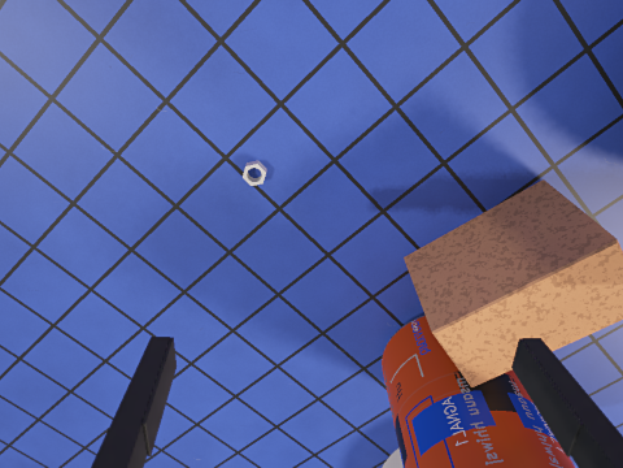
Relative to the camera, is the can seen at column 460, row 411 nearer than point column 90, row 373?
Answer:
Yes.
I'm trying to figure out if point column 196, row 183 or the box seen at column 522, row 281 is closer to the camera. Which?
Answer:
The box seen at column 522, row 281.
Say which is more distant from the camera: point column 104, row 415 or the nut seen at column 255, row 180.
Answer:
Point column 104, row 415.
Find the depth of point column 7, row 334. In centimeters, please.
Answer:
26.1 cm.
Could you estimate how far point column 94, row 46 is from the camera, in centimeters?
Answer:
19.4 cm.
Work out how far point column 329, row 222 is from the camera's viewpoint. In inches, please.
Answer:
9.2 in.
